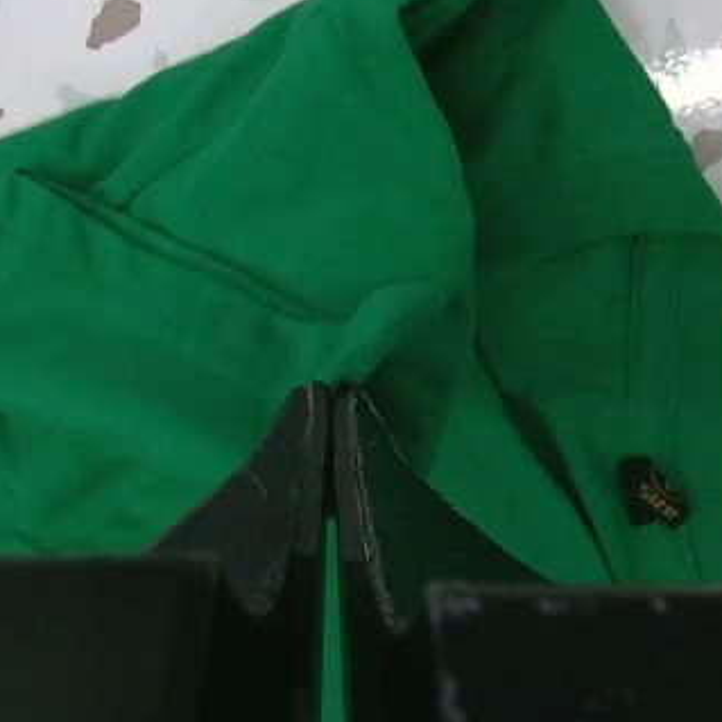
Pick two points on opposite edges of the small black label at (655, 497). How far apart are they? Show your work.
True size ≈ 1.7 cm
Edge pixels: (646, 458), (661, 524)
Size in the image = √((661 − 646)² + (524 − 458)²) = 68 px
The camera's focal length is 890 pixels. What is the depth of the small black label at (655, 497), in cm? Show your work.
Distance from the camera = focal length × true size / size in the image = 890 × 1.7 / 68 = 22.2 cm
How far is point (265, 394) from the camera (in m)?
0.244
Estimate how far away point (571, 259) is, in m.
0.216
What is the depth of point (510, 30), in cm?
21.6
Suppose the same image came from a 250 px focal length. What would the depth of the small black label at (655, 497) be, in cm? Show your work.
Distance from the camera = focal length × true size / size in the image = 250 × 1.7 / 68 = 6.2 cm
